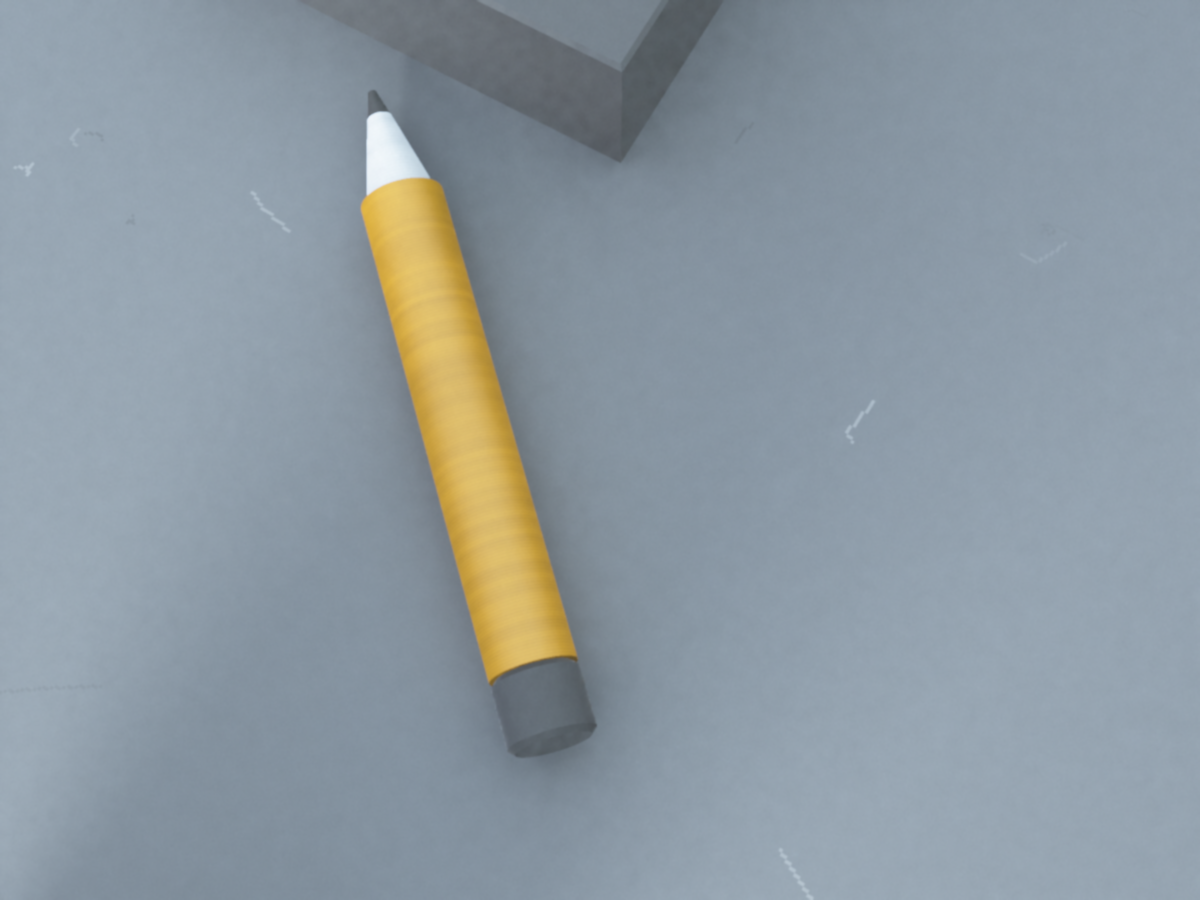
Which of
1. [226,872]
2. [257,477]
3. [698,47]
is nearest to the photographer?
[226,872]

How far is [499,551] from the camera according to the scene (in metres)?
0.284

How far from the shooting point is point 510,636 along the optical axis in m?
0.279

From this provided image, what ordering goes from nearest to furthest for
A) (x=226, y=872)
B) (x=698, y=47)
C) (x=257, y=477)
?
(x=226, y=872) < (x=257, y=477) < (x=698, y=47)

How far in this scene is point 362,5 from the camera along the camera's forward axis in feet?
1.051

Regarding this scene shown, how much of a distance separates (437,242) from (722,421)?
0.055 metres

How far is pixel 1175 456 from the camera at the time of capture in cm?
30.3

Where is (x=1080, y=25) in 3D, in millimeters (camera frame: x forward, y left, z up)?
(331, -86, 76)

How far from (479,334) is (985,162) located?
9.4 cm

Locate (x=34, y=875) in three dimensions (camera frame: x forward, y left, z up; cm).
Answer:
(28.1, 8.6, -6.5)

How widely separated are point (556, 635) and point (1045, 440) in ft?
0.290

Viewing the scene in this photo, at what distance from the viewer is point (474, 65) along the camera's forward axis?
0.318 meters

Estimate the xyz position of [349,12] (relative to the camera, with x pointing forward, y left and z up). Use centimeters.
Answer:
(32.5, 4.4, 7.7)

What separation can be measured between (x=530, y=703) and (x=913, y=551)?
6.8 centimetres

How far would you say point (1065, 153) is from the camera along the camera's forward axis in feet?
1.057

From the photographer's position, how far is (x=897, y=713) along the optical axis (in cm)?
28.9

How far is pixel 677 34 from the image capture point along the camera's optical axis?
0.313m

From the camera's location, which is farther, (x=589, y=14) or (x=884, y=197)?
(x=884, y=197)

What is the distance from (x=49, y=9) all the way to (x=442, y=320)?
0.101 metres

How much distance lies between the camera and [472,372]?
0.966ft

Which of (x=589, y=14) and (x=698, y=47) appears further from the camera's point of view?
(x=698, y=47)

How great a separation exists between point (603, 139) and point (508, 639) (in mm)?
91
